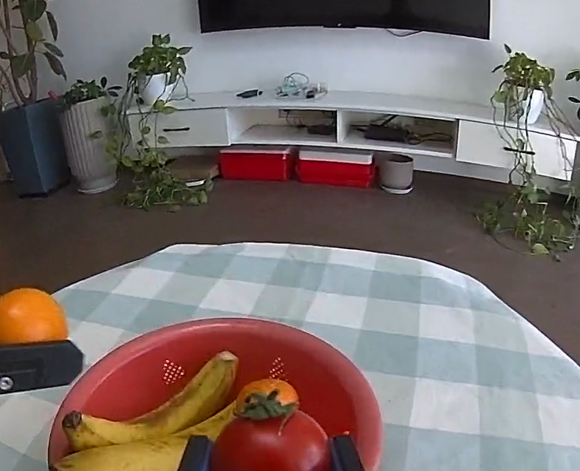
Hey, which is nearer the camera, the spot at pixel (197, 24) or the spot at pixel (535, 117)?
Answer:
the spot at pixel (535, 117)
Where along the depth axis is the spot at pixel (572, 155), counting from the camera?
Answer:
1.61 metres
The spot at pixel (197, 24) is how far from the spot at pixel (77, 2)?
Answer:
0.76 metres
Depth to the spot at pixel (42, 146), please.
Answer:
2.21 metres
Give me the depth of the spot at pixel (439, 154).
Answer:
1.83 metres
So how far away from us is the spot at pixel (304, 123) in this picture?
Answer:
2.20 metres
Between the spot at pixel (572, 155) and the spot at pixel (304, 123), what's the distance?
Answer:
1.25 metres
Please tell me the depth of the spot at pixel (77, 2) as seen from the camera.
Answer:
2.13 metres
